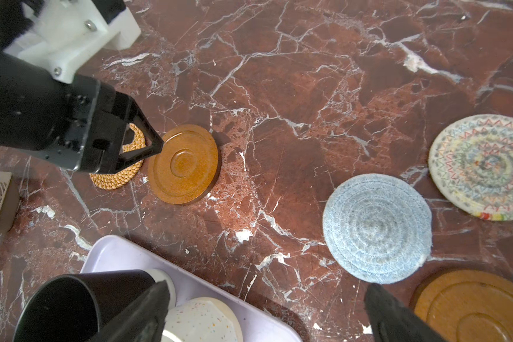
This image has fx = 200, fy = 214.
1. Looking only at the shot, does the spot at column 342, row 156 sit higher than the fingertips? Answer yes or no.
Yes.
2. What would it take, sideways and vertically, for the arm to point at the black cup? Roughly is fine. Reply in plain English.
The horizontal and vertical correction to target the black cup is 181 millimetres left and 101 millimetres down.
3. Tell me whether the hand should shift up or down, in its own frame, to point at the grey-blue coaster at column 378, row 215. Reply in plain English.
In the end effector's frame, pointing straight at the grey-blue coaster at column 378, row 215 requires the gripper to move down.
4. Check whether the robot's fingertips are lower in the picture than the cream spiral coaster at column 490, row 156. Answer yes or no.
Yes.
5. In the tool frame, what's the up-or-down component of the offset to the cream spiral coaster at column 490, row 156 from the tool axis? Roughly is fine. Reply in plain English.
Relative to where the jaws point in the wrist view, the cream spiral coaster at column 490, row 156 is 14 millimetres up.
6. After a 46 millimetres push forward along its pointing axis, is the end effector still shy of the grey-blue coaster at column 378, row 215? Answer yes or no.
yes
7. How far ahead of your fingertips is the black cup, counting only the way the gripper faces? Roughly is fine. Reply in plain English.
Measured along the approach axis, the fingertips are short of the black cup by 60 millimetres.
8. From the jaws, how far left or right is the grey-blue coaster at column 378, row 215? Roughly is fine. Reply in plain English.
The side-to-side move that centers the gripper on the grey-blue coaster at column 378, row 215 is 125 millimetres right.
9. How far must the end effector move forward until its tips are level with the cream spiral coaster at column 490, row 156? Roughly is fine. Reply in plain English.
Along where the gripper points, the separation between its tips and the cream spiral coaster at column 490, row 156 is 127 millimetres.
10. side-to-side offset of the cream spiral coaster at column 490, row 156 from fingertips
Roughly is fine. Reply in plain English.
Centering the tool tip on the cream spiral coaster at column 490, row 156 calls for a sideways translation of 234 millimetres right.
